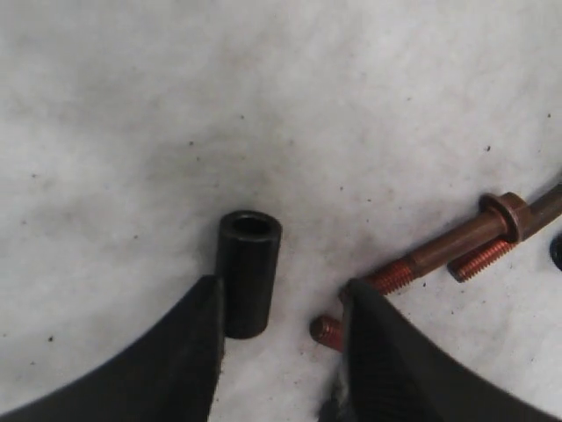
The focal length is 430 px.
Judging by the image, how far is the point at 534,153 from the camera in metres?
0.166

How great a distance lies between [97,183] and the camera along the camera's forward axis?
10.6 centimetres

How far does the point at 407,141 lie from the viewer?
0.139 meters

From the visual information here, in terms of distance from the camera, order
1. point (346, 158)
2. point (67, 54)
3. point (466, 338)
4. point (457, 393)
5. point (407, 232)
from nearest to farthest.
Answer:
1. point (457, 393)
2. point (67, 54)
3. point (346, 158)
4. point (407, 232)
5. point (466, 338)

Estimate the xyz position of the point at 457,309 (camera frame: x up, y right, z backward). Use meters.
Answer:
(-0.051, 0.077, -0.190)

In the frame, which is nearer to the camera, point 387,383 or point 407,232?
point 387,383

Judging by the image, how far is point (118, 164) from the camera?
0.106 meters

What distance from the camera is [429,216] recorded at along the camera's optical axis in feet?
0.518

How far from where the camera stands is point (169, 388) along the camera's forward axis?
0.216 feet

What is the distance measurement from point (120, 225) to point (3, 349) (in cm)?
4.5

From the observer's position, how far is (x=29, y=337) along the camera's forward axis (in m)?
0.116

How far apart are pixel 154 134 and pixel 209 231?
33 mm

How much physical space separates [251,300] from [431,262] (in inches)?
2.78

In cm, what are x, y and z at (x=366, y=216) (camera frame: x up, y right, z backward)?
(-0.8, 2.9, -14.6)

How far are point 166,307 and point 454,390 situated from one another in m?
0.087

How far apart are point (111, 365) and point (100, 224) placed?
47 mm

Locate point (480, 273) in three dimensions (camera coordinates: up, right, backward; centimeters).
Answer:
(-3.5, 8.4, -18.6)

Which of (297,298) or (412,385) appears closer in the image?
(412,385)

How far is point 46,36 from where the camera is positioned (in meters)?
0.090

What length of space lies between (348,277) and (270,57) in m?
0.083

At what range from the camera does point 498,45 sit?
13.7 cm

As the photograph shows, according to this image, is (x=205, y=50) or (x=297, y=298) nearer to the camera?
(x=205, y=50)

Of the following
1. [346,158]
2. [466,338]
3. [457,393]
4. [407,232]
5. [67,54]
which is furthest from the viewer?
[466,338]
